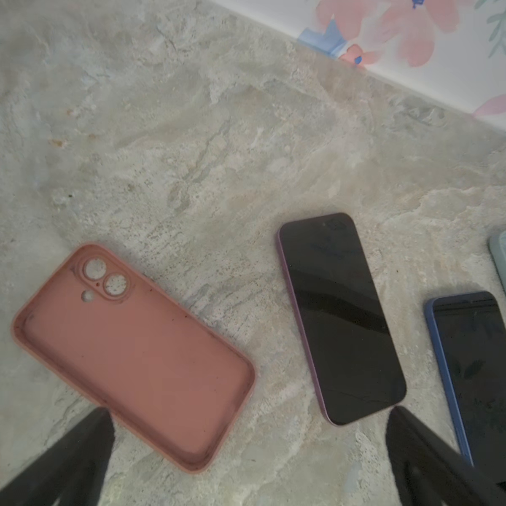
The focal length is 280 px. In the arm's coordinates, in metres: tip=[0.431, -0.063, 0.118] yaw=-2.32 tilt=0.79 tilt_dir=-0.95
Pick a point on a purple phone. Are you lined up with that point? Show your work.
Purple phone: at (356, 370)
Spot straight below the gripper: (215, 388)
Gap right in the image ≈ 0.105 m
Gap up in the image ≈ 0.009 m
Image right, in the arm's axes = (cos(yaw), sin(yaw)) = (cos(-2.32), sin(-2.32)) = (-0.681, -0.732)
Image up, in the arm's axes = (-sin(yaw), cos(yaw)) = (0.732, -0.681)
Move = gap right × image right + gap up × image up = 0.105 × (-0.681, -0.732) + 0.009 × (0.732, -0.681) = (-0.065, -0.083) m
Target = tip + move = (0.431, -0.063) + (-0.065, -0.083) = (0.366, -0.146) m
Length of the move = √((-0.065)² + (-0.083)²) = 0.105 m
Lined up (within 0.02 m)? 0.105 ≥ 0.02, so no
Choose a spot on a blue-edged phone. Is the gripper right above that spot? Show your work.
Blue-edged phone: at (488, 403)
Spot straight below the gripper: (215, 388)
Gap right in the image ≈ 0.218 m
Gap up in the image ≈ -0.016 m
Image right, in the arm's axes = (cos(yaw), sin(yaw)) = (cos(-2.32), sin(-2.32)) = (-0.681, -0.732)
Image up, in the arm's axes = (-sin(yaw), cos(yaw)) = (0.732, -0.681)
Move = gap right × image right + gap up × image up = 0.218 × (-0.681, -0.732) + (-0.016) × (0.732, -0.681) = (-0.160, -0.149) m
Target = tip + move = (0.431, -0.063) + (-0.160, -0.149) = (0.271, -0.212) m
Length of the move = √((-0.160)² + (-0.149)²) = 0.219 m
Lined up (within 0.02 m)? 0.219 ≥ 0.02, so no
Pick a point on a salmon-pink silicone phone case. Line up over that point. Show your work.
Salmon-pink silicone phone case: at (125, 345)
Spot straight below the gripper: (215, 388)
Gap right in the image ≈ -0.061 m
Gap up in the image ≈ 0.026 m
Image right, in the arm's axes = (cos(yaw), sin(yaw)) = (cos(-2.32), sin(-2.32)) = (-0.681, -0.732)
Image up, in the arm's axes = (-sin(yaw), cos(yaw)) = (0.732, -0.681)
Move = gap right × image right + gap up × image up = -0.061 × (-0.681, -0.732) + 0.026 × (0.732, -0.681) = (0.061, 0.027) m
Target = tip + move = (0.431, -0.063) + (0.061, 0.027) = (0.492, -0.036) m
Length of the move = √(0.061² + 0.027²) = 0.067 m
Already lined up (within 0.02 m)? 0.067 ≥ 0.02, so no
